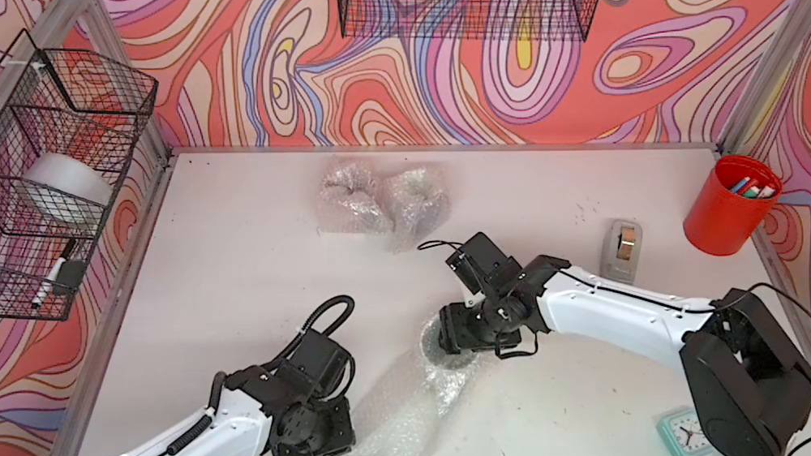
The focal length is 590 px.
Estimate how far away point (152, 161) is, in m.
1.239
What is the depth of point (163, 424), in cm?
53.7
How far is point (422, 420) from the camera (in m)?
0.875
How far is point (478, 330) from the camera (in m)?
0.797
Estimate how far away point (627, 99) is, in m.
1.187
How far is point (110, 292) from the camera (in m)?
1.066
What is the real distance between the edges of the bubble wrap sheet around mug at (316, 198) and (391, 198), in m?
0.129
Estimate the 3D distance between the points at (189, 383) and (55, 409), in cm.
49.8
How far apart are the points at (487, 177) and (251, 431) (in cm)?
79.7
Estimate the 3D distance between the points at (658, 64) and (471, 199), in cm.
43.6
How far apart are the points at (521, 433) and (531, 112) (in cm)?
63.4
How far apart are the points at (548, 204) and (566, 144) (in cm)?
19.1
